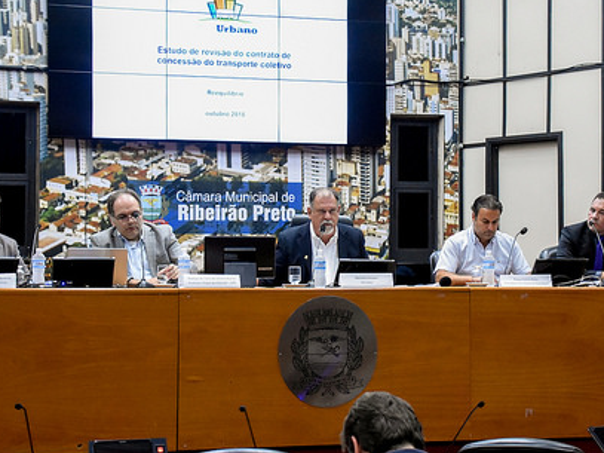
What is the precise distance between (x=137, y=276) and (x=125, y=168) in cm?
214

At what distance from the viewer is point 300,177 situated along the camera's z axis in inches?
278

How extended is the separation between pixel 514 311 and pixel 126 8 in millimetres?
4728

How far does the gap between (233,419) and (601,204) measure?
3200 millimetres

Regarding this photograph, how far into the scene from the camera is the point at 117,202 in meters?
4.78

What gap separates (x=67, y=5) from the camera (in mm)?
6631

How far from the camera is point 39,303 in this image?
291 centimetres

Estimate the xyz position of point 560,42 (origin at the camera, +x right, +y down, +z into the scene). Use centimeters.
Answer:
(224, -160, 684)

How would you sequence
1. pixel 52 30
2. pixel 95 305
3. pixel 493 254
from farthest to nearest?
pixel 52 30
pixel 493 254
pixel 95 305

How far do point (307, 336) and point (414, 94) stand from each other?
468cm

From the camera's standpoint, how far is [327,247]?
5122mm

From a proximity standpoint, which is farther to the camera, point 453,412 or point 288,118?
point 288,118

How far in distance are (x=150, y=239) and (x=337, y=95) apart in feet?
8.74

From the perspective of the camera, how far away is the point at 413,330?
10.1 feet

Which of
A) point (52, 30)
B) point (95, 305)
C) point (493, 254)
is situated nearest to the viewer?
point (95, 305)

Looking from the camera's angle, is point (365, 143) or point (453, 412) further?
point (365, 143)

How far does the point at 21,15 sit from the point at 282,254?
3.29m

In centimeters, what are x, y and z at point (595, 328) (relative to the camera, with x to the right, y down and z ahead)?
(118, 41, 315)

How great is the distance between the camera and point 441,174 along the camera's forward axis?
7373 mm

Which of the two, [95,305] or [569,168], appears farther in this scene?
[569,168]

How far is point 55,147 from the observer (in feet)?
22.1

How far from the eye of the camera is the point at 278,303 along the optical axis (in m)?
3.03

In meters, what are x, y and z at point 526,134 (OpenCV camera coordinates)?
(1.99, -0.82, 7.02)
